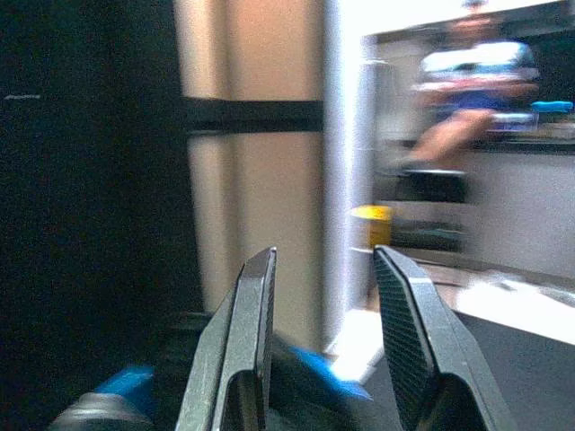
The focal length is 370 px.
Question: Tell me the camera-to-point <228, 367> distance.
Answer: It's 6.8 cm away.

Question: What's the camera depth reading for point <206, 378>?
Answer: About 6.7 cm.

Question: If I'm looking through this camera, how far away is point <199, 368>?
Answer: Its depth is about 6.9 cm.

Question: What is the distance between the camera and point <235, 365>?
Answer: About 6.9 cm.

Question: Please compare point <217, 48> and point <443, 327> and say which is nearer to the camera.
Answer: Closer: point <443, 327>

